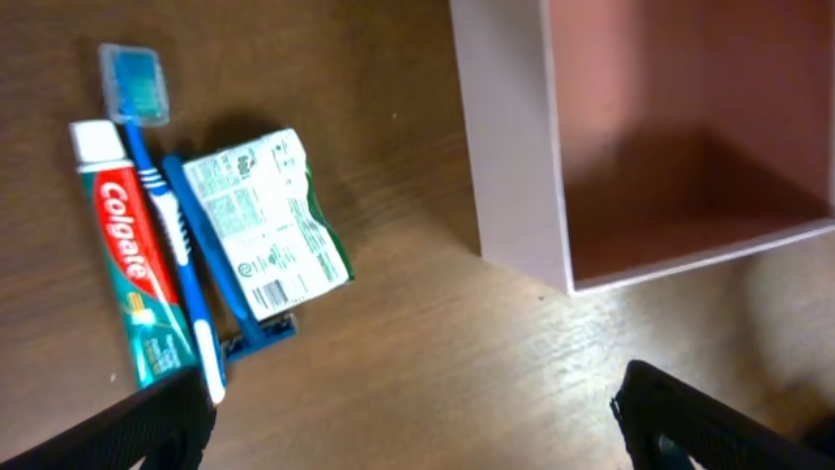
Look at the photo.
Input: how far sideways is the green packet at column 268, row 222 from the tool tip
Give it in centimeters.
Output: Left by 7.3cm.
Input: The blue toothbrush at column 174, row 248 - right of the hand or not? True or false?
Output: False.
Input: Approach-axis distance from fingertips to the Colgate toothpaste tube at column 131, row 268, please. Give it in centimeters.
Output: 10.5cm.
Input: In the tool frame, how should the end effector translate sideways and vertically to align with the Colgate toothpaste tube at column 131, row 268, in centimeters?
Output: Left by 13.9cm and down by 3.2cm.
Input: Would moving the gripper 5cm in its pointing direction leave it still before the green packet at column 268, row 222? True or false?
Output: True.
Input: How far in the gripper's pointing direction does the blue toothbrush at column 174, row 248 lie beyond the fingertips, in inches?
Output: 4.7in.
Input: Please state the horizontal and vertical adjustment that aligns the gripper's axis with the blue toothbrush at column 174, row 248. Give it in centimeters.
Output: Left by 12.5cm and down by 2.9cm.
